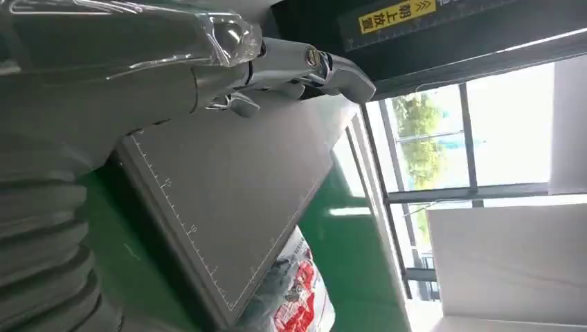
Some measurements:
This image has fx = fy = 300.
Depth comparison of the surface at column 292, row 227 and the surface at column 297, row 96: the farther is the surface at column 297, row 96.
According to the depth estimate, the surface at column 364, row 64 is 463 mm from the camera.
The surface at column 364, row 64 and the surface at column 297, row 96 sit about 126 mm from each other.
